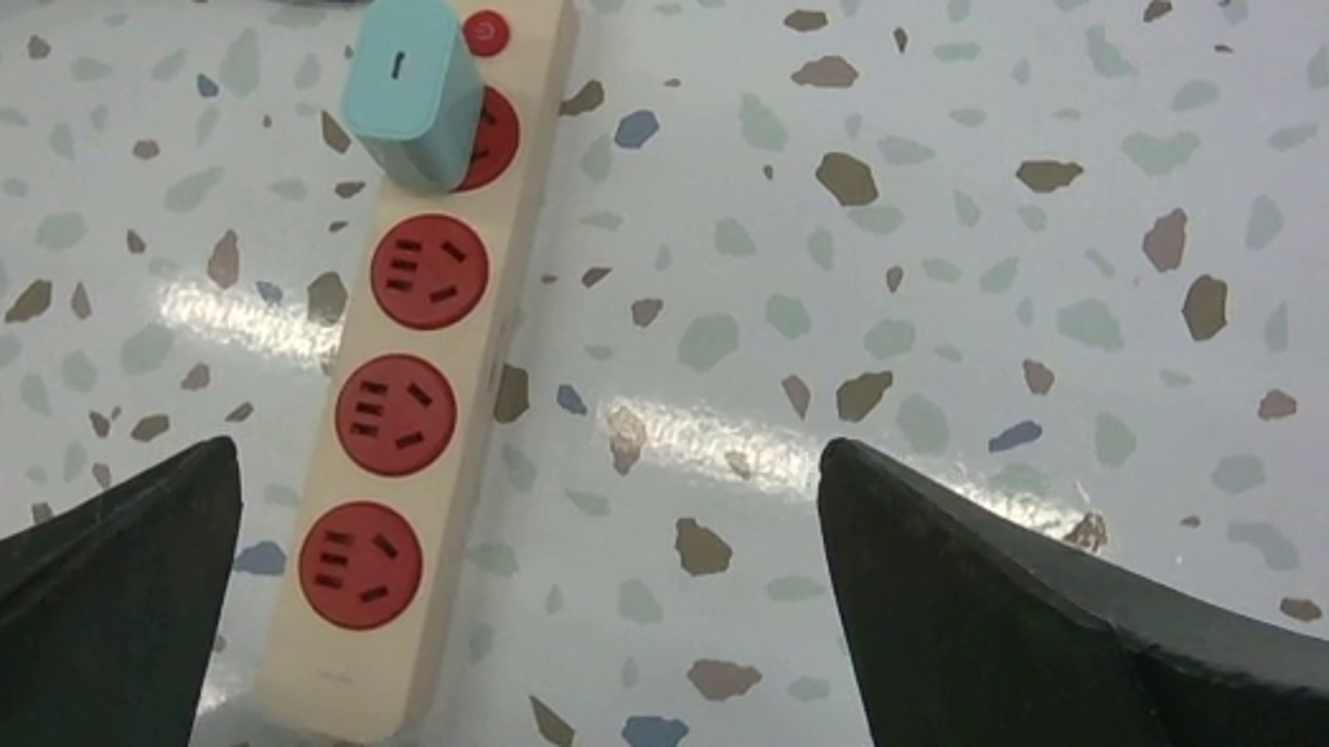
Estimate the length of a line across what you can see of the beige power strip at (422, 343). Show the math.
Physical size ≈ 4.8 cm
Edge pixels: (347, 326), (501, 362)
Size in pixels = √((501 − 347)² + (362 − 326)²) = 158 px
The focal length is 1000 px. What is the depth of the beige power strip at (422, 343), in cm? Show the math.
Depth = focal length × physical size / size in pixels = 1000 × 4.8 / 158 = 30.4 cm
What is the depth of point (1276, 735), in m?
0.055
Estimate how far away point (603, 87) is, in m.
0.344
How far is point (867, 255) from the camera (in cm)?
31.9
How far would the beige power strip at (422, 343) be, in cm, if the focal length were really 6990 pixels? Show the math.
Depth = focal length × physical size / size in pixels = 6990 × 4.8 / 158 = 212.4 cm
